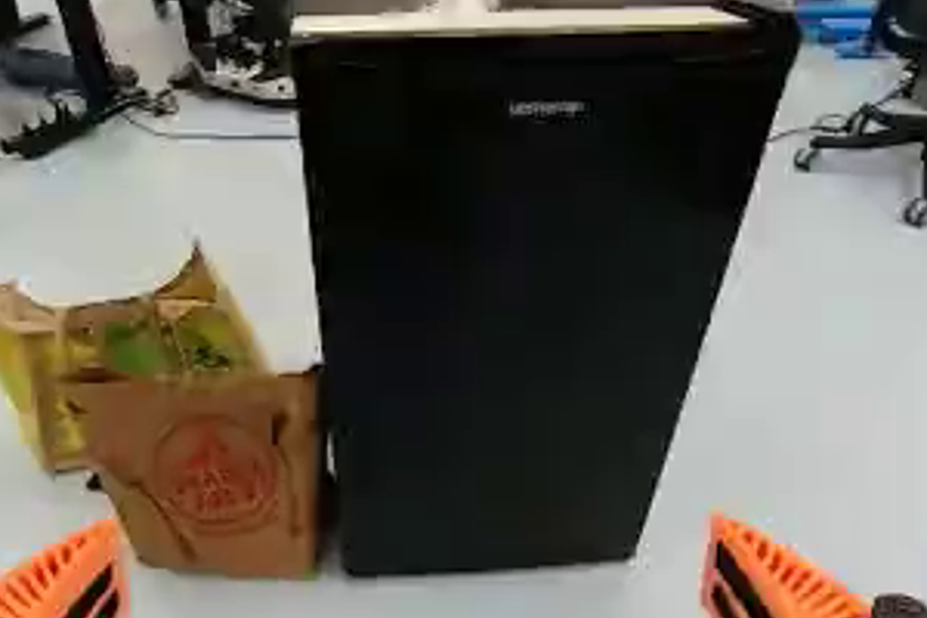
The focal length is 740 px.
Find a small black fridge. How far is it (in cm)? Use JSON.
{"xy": [539, 122], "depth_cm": 67.3}
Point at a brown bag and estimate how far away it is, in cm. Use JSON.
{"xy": [208, 468], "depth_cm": 105.0}
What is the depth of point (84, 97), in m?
2.396
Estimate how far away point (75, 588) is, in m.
0.156
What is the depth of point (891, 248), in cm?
180.8
